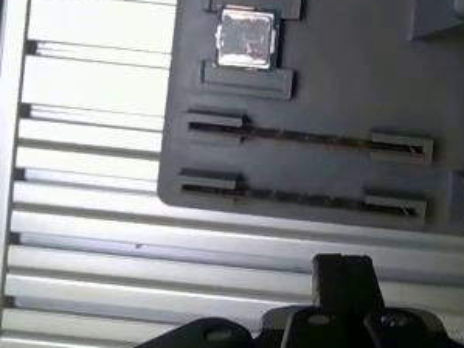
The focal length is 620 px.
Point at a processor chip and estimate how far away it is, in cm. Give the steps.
Position in the image: (247, 31)
Edge pixels: (215, 34), (277, 41)
Apparent size = sqrt((277 - 215)^2 + (41 - 34)^2) = 62 px
Actual size: about 3.6 cm
Depth = focal length * actual size / apparent size = 620 * 3.6 / 62 = 36.0 cm
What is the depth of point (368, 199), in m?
0.353
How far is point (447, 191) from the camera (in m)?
0.372
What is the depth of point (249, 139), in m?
0.370
